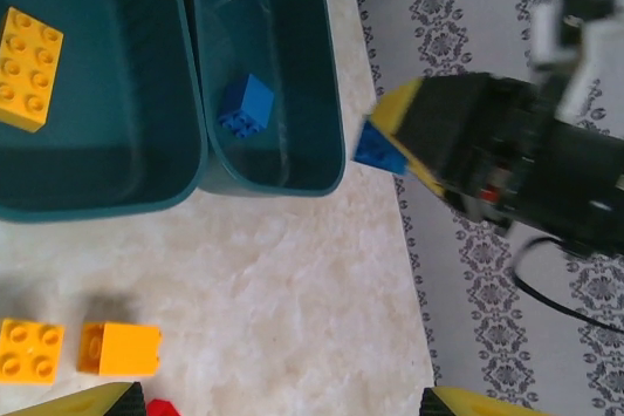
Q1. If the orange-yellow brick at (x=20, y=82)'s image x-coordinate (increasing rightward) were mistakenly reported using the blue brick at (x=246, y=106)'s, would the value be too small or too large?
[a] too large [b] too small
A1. a

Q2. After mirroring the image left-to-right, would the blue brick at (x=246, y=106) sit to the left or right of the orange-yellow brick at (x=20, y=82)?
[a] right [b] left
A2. b

